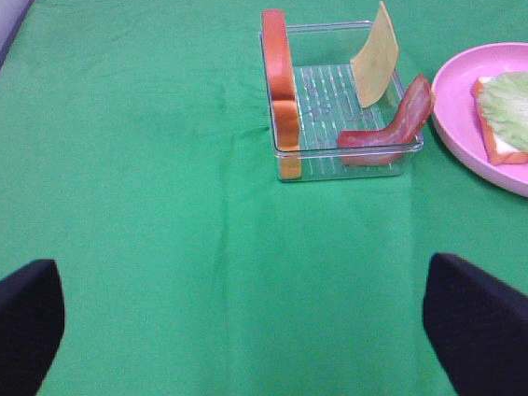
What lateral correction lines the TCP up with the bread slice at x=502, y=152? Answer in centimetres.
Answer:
right 24.6
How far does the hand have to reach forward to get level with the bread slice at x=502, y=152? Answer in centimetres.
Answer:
30.3
